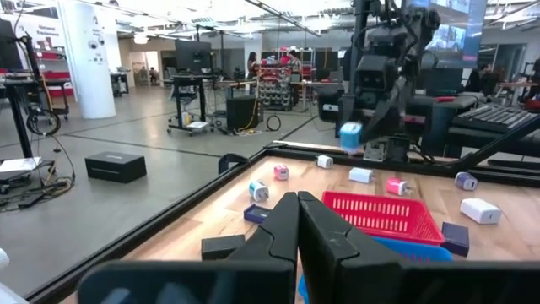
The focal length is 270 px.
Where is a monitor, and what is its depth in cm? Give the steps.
Pixel: (194, 51)
Endpoints: (175, 56), (210, 56)
Apparent span = 210 - 175 = 35 px
Actual span: about 47.3 cm
Distance = focal length * actual span / apparent span = 270 * 47.3 / 35 = 364.9 cm
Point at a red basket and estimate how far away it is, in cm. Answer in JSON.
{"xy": [391, 218], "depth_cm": 43.6}
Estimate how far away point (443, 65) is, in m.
1.13
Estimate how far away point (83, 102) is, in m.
4.75
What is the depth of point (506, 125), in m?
0.82
